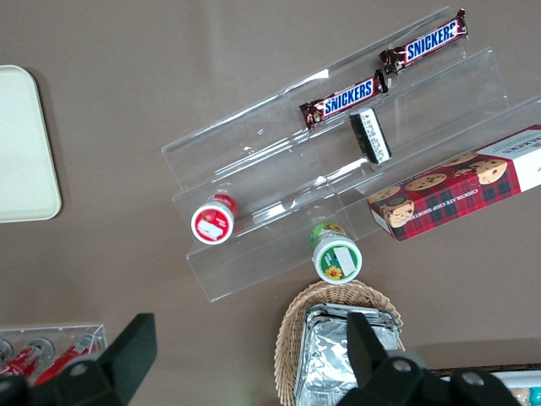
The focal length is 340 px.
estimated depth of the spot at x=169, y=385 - 669 millimeters
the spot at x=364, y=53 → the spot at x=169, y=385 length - 708 millimeters
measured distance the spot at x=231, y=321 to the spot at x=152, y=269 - 178 millimeters
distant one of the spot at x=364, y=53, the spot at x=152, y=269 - the spot at x=152, y=269
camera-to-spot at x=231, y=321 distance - 641 millimeters
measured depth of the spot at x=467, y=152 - 542 millimeters
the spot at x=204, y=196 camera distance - 578 millimeters
